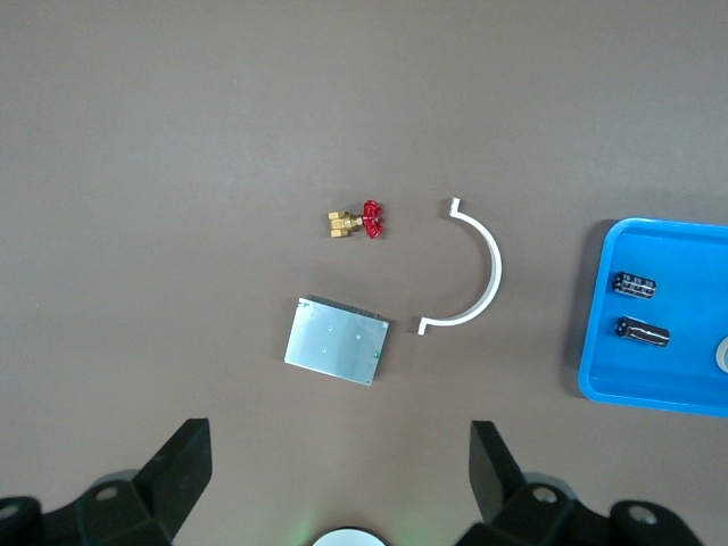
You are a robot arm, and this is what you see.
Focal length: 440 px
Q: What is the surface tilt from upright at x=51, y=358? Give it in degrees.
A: Approximately 90°
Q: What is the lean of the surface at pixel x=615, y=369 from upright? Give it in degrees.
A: Approximately 89°
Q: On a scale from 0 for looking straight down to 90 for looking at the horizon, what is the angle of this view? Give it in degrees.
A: Approximately 9°
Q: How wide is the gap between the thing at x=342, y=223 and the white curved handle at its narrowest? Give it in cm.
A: Approximately 11.5 centimeters
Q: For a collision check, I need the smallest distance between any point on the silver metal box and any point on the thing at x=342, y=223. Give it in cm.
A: Approximately 8.5 centimeters
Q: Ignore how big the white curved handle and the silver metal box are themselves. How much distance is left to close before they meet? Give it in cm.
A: Approximately 4.1 centimeters
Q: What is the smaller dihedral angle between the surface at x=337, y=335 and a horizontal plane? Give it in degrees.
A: Approximately 1°
